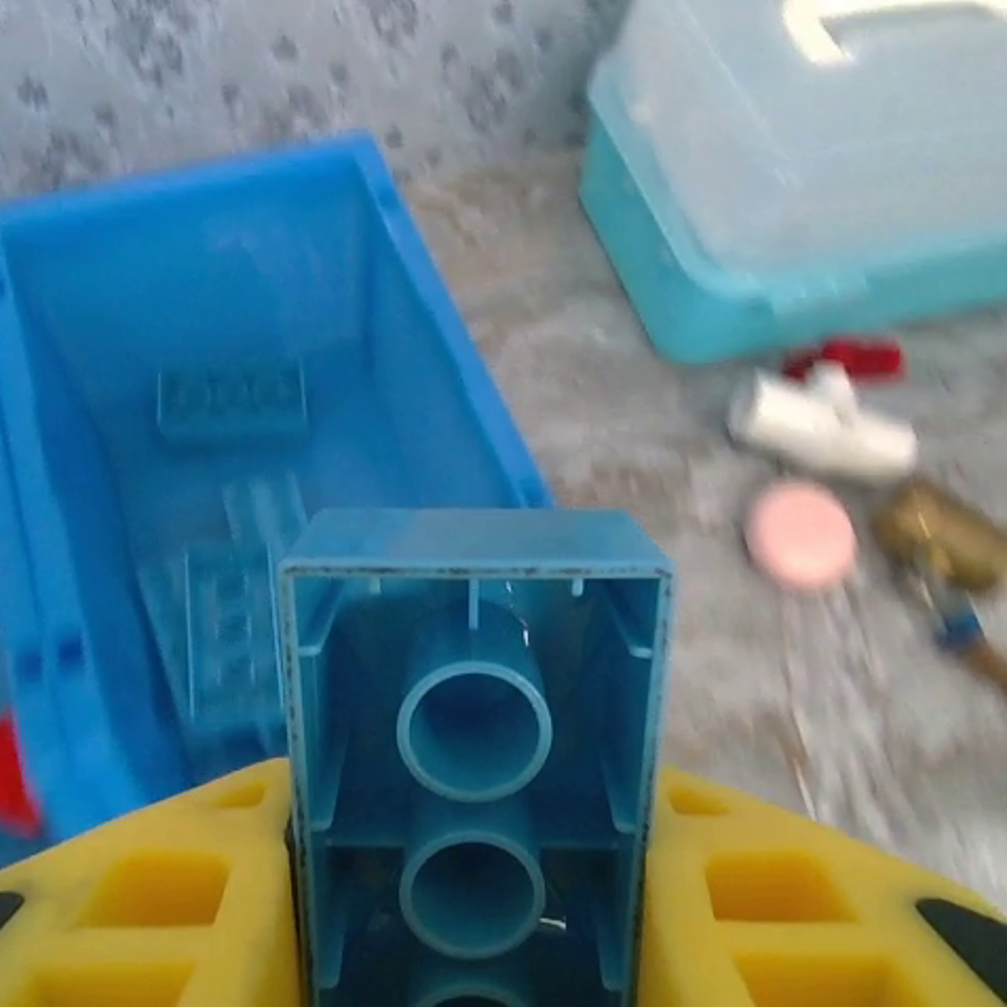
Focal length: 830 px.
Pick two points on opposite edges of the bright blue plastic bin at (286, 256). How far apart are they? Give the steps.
True size ~ 15.0 cm
Opposite edges: (26, 522), (510, 424)
Size in the image = sqrt((510 - 26)**2 + (522 - 424)**2) = 494 px
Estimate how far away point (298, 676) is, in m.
0.072
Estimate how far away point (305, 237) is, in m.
0.344
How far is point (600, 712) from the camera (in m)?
0.083
